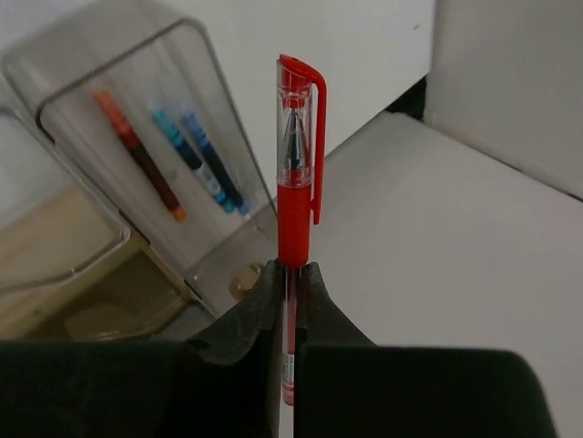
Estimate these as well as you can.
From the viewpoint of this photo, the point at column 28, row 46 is 19 cm away.
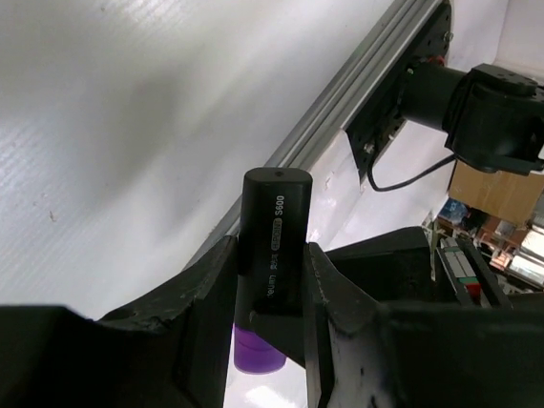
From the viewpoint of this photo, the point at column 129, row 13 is 17 cm away.
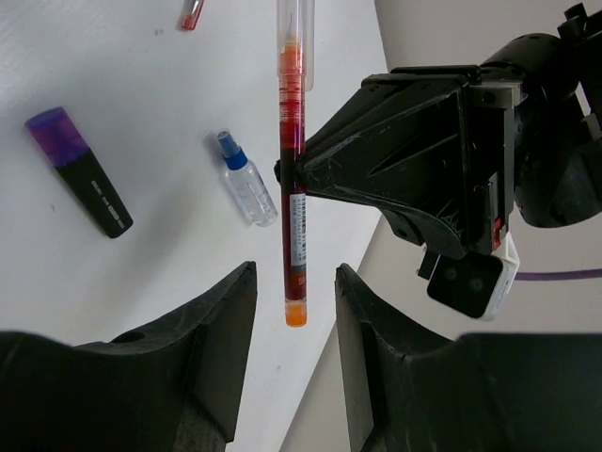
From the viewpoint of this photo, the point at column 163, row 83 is 32 cm away.
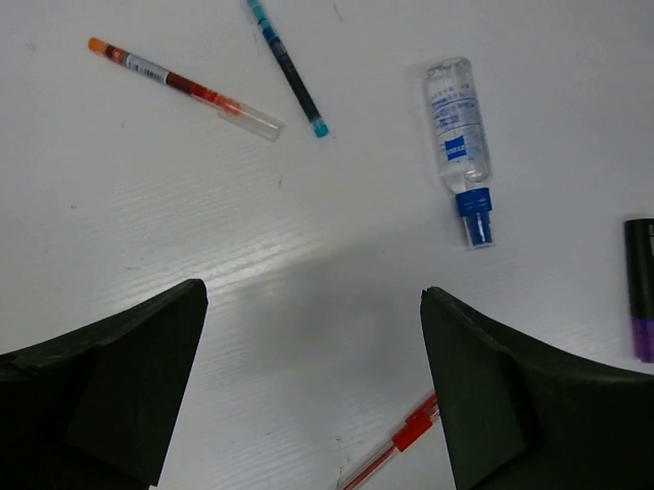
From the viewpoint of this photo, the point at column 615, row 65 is 31 cm away.
